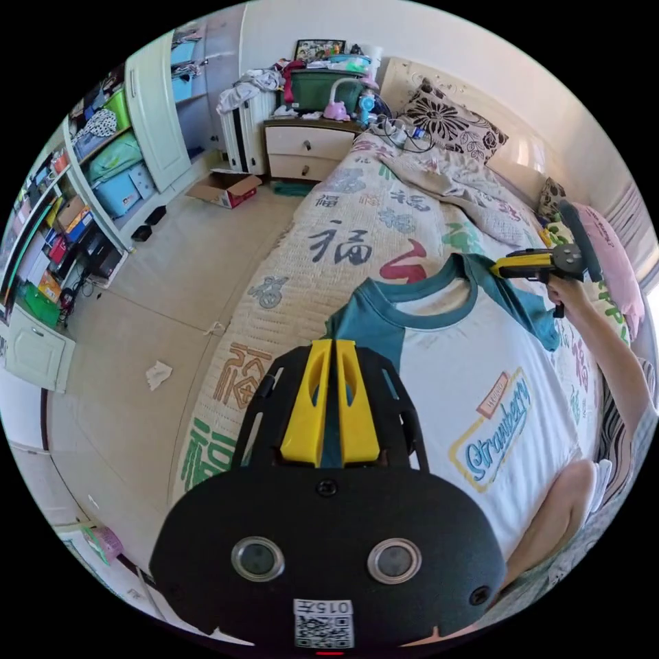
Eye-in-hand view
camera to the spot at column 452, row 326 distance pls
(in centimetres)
Approximately 25.9 cm.
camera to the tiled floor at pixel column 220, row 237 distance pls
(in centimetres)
Approximately 88.6 cm.
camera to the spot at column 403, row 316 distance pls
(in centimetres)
Approximately 25.3 cm.
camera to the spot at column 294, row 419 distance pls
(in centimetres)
Approximately 7.1 cm.
